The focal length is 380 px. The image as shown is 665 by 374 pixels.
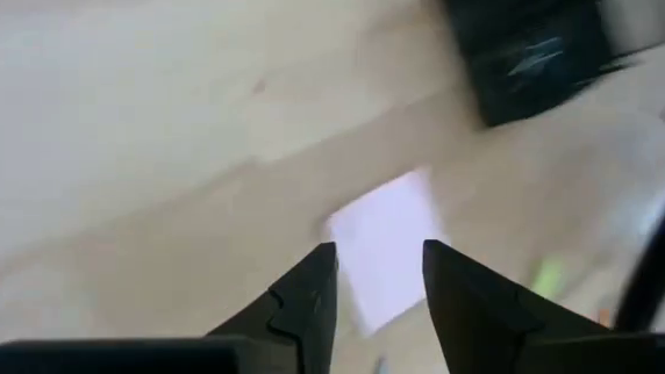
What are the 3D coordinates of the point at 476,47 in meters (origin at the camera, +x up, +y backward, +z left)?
(0.092, -0.245, -0.095)

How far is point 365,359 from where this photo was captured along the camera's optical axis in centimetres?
22.2

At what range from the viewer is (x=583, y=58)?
0.920ft

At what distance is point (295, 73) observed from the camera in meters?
0.211

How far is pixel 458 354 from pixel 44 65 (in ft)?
0.625

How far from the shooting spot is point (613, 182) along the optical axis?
352 mm

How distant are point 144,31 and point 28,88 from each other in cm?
5.4

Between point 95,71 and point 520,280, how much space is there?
0.302 m

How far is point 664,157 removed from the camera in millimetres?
401

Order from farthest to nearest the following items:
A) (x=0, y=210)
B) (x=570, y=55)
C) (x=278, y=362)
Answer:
(x=570, y=55) → (x=0, y=210) → (x=278, y=362)

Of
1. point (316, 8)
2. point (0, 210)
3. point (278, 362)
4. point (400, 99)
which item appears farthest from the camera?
point (400, 99)

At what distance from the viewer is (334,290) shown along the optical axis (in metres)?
0.093

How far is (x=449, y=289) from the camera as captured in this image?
0.276 feet

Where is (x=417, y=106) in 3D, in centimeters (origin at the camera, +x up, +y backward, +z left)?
(5.4, -24.9, -5.7)

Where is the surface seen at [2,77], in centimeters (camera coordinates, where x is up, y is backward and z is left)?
(4.4, -15.4, 13.3)

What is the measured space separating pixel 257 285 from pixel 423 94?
16.1 cm

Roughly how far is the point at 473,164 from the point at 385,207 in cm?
8.4

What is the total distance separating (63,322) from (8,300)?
0.021 meters

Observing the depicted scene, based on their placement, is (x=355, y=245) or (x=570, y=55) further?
(x=570, y=55)

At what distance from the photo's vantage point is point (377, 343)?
0.740ft

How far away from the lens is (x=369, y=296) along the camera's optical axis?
223 mm

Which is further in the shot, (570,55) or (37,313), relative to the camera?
(570,55)

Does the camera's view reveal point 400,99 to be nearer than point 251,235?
No
